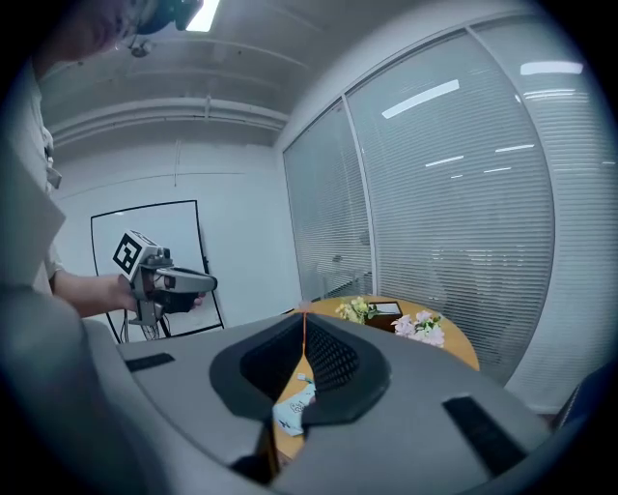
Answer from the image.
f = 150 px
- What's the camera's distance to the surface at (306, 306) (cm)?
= 83.9
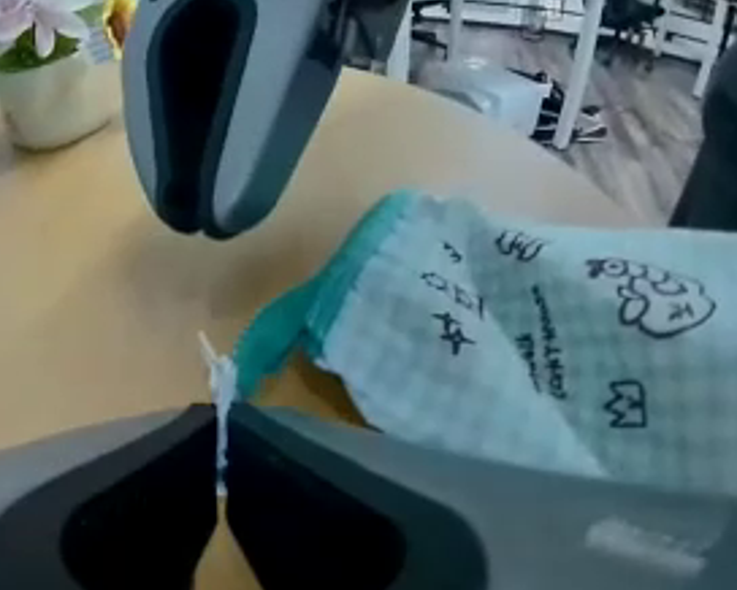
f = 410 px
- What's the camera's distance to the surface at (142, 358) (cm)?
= 16.1
